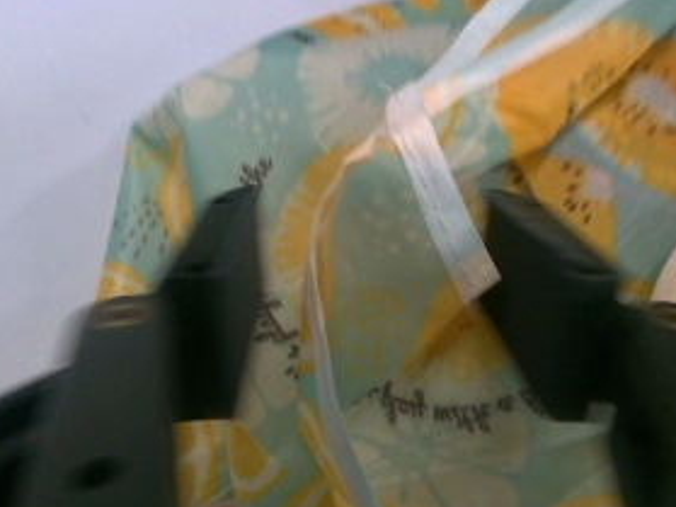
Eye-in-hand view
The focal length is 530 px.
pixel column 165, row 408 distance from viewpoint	59mm
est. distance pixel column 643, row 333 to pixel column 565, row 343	12mm
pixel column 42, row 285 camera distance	149mm
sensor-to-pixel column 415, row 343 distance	104mm
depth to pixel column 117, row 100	178mm
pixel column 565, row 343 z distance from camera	79mm
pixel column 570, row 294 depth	78mm
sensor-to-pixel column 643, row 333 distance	70mm
